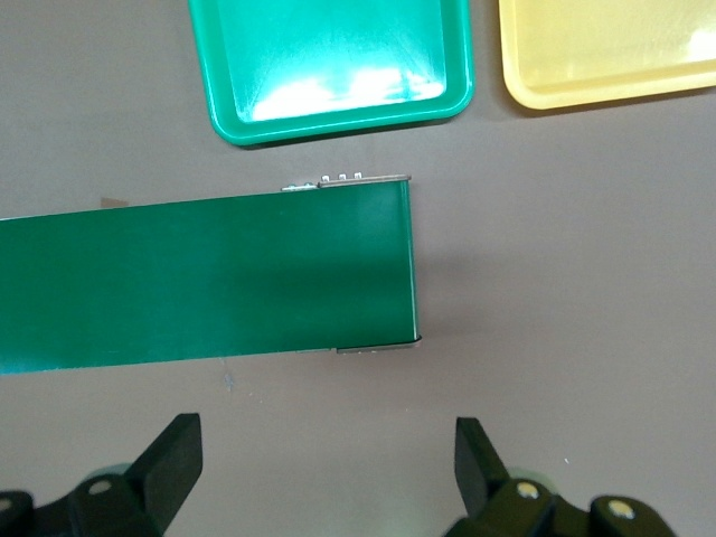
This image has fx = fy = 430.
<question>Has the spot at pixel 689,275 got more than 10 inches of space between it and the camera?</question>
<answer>yes</answer>
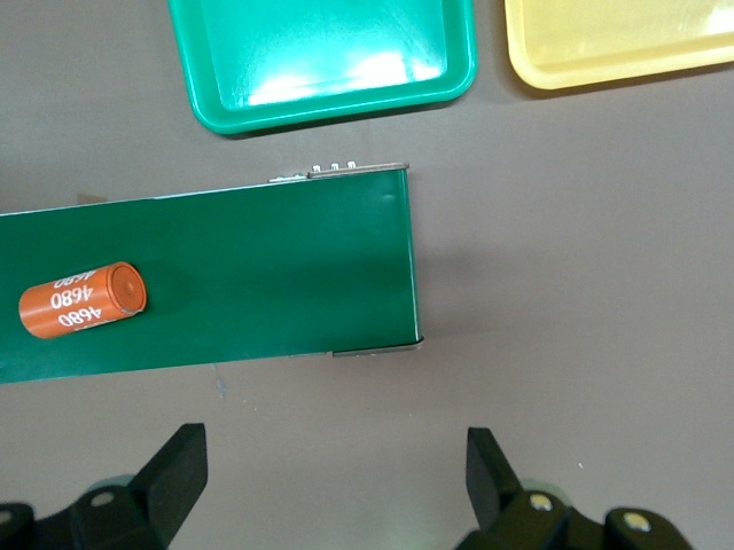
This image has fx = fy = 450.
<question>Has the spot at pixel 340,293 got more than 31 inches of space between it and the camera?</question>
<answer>no</answer>
